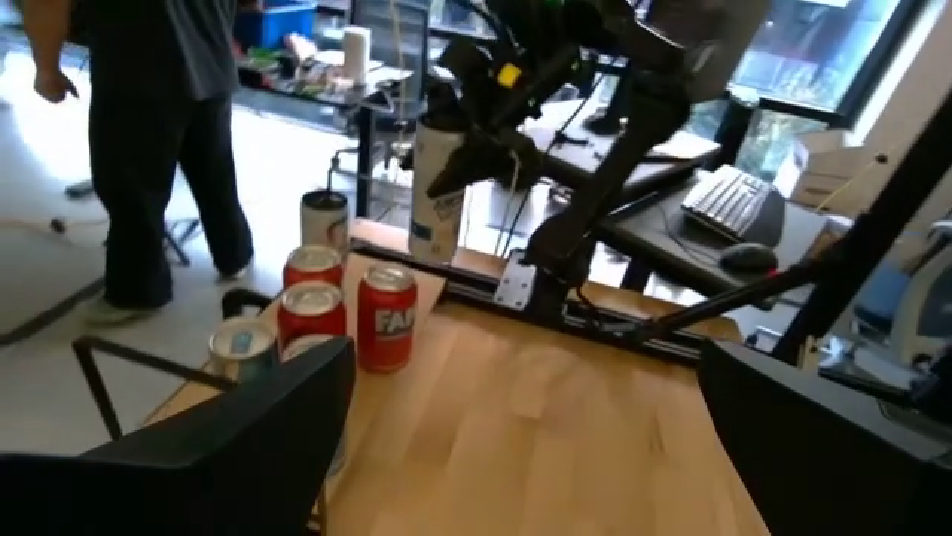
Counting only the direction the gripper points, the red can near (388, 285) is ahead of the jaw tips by 38 centimeters.
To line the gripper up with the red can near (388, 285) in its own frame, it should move 11 centimeters left and 13 centimeters down.
